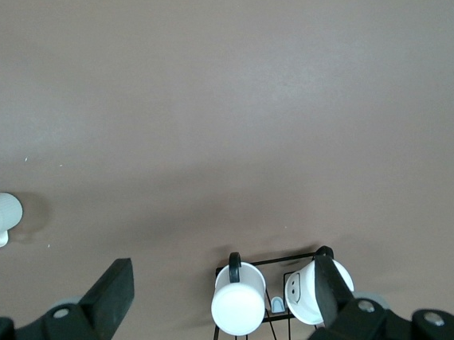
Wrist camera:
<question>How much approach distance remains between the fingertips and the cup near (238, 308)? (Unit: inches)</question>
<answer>11.5 in</answer>
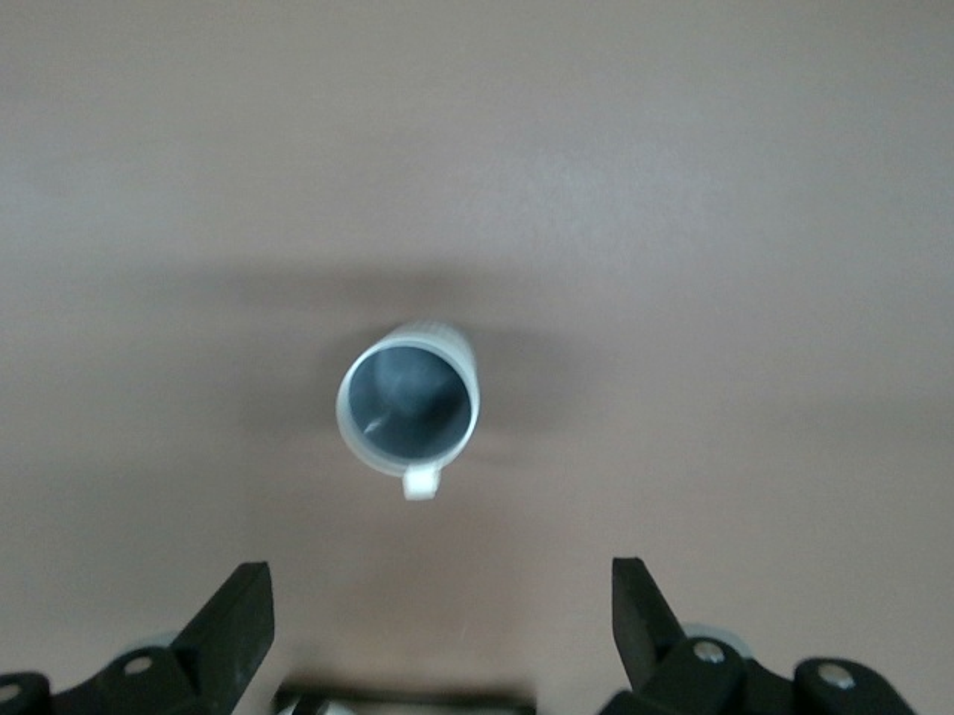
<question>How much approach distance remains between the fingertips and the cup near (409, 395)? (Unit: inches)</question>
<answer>10.4 in</answer>
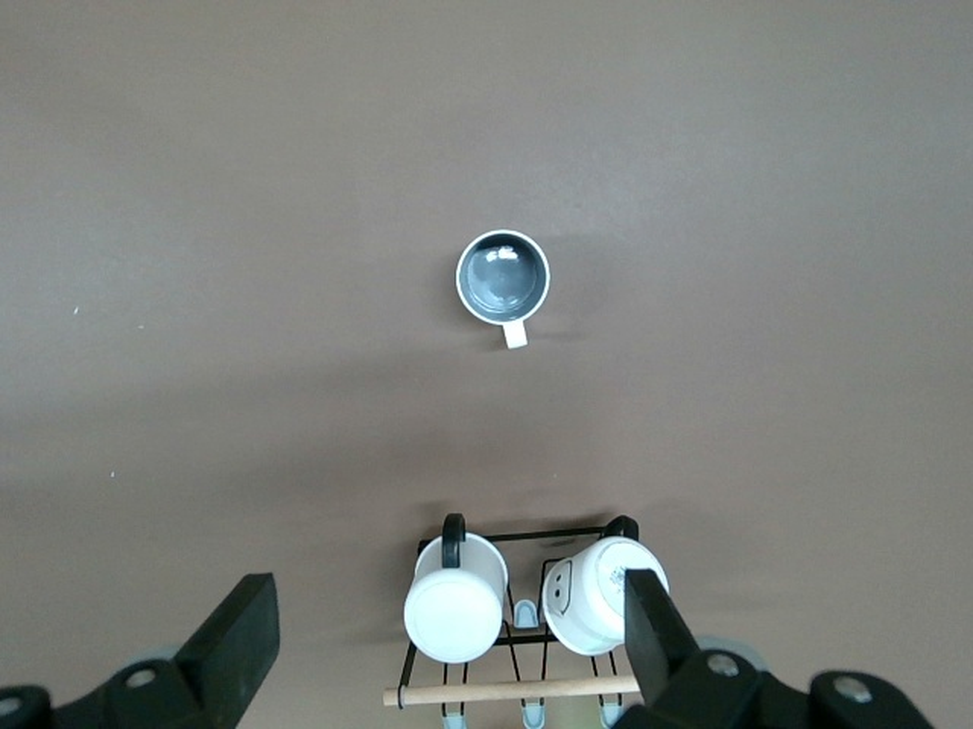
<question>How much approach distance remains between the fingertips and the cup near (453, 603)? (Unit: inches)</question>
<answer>12.5 in</answer>
